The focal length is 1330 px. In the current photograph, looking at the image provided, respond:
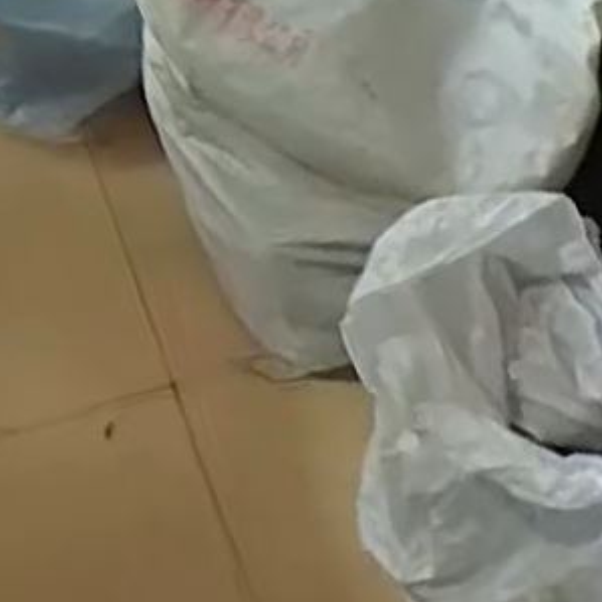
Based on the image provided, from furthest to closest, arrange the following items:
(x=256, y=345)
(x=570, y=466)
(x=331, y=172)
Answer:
(x=256, y=345), (x=331, y=172), (x=570, y=466)

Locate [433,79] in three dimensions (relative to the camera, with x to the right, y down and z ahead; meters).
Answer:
(0.140, -0.234, 1.393)

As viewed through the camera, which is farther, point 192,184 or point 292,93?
point 192,184

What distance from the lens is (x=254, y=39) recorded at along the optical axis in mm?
1479

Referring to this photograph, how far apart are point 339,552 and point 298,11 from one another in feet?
2.086

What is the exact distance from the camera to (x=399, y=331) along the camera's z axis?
1.412m

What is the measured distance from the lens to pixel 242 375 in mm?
1676

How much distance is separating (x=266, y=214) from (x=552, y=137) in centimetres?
36.4

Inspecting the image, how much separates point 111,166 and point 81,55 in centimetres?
17.6

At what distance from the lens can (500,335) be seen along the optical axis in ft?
4.781

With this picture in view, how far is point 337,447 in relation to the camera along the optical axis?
1.623 metres

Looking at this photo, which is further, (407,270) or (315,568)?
(315,568)

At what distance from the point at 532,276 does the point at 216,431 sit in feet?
1.460

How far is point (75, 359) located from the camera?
65.38 inches

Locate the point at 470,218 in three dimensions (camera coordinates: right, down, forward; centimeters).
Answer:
(17.6, -8.6, 138.4)

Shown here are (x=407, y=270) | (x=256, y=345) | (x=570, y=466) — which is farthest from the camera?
(x=256, y=345)

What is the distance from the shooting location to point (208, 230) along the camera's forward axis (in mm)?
1652

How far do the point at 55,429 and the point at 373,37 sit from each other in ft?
2.031

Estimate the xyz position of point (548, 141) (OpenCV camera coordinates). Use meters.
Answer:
(0.268, -0.172, 1.434)

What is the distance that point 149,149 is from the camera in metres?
1.789

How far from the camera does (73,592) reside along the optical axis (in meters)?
1.596

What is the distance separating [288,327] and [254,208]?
0.157 metres
